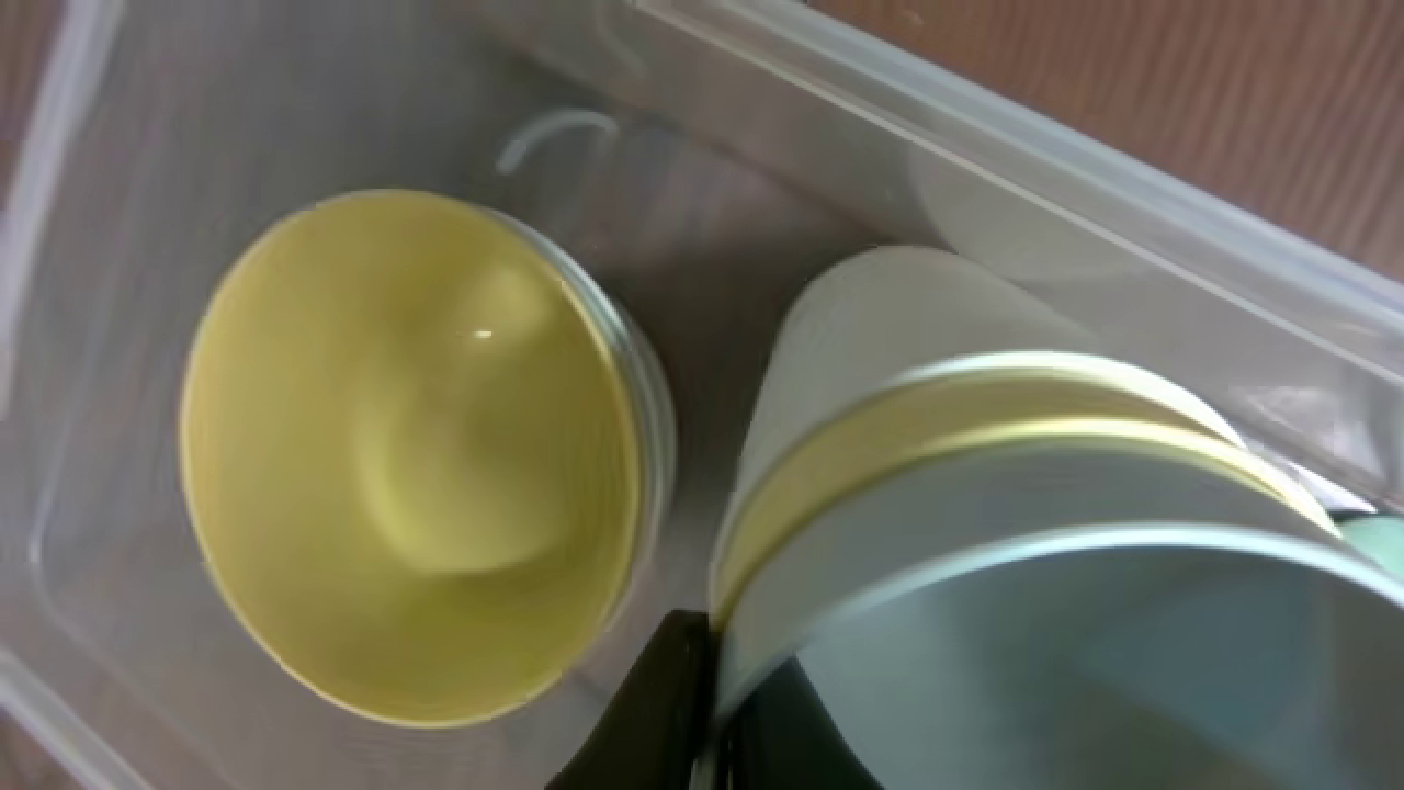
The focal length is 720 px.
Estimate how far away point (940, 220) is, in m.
0.180
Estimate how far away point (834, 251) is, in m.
0.188
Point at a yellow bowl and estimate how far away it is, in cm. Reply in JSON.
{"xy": [411, 472], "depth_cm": 21.2}
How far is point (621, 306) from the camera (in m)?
0.205
